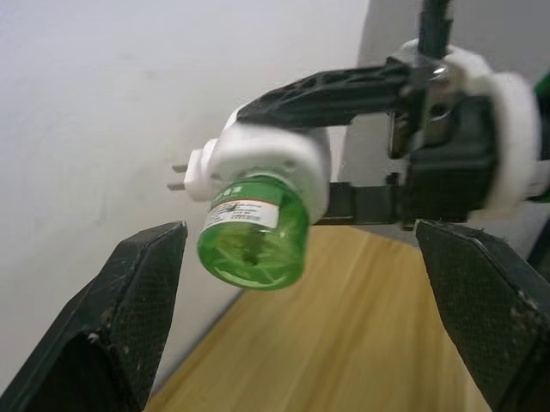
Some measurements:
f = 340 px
1. Report the depth value at the heater at (266, 163). I need it in meters. No need to be exact.
Somewhere near 0.13 metres.
2. Tell me if the spot at (357, 341) is nearer to the camera than 0.2 metres. (yes/no)
no
3. Measure the straight-line distance from the spot at (267, 221) to the heater at (266, 163). I need it in meters. No need to be exact.
Looks like 0.03 metres.
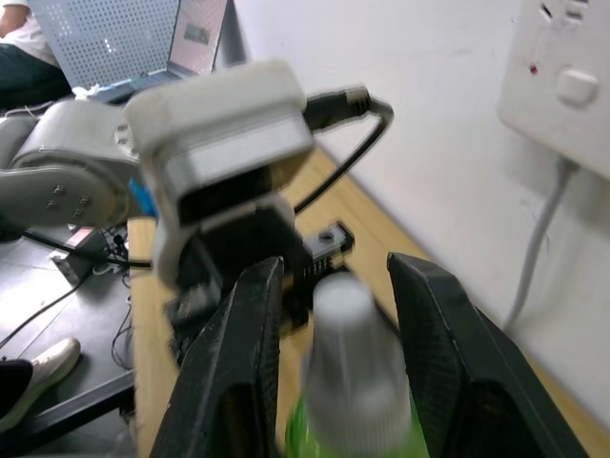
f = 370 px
4. Report the depth value at the spot at (92, 336). I need it in meters. No need to be exact.
Somewhere near 1.09 metres.
5. Tell me if the spot at (61, 189) is nearer to the camera than 0.1 metres. (yes/no)
no
6. Measure the straight-line distance from the spot at (61, 189) to the spot at (254, 207). I need it in meters. No need to be exact.
Looks like 0.10 metres.
